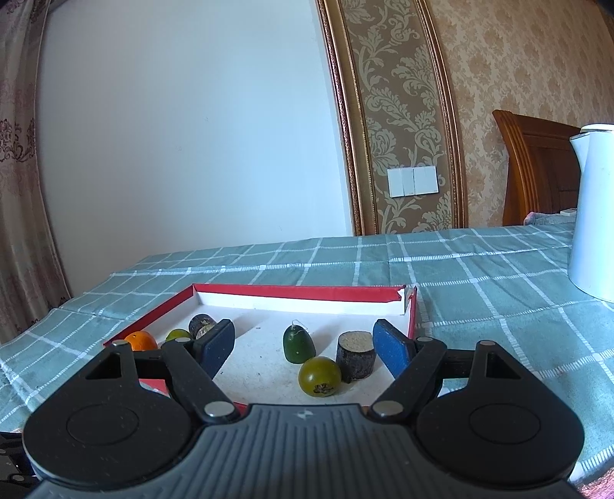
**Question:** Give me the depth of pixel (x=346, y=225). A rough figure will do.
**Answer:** ~931 mm

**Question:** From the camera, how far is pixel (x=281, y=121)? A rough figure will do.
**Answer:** ~845 mm

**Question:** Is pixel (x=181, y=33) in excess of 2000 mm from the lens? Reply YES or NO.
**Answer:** NO

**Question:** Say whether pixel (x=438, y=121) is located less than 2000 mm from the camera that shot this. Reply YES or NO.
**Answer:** YES

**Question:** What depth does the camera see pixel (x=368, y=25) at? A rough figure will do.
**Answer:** ~685 mm

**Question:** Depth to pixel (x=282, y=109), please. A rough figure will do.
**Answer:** ~834 mm

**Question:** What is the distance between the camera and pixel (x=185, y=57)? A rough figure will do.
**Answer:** ~761 mm

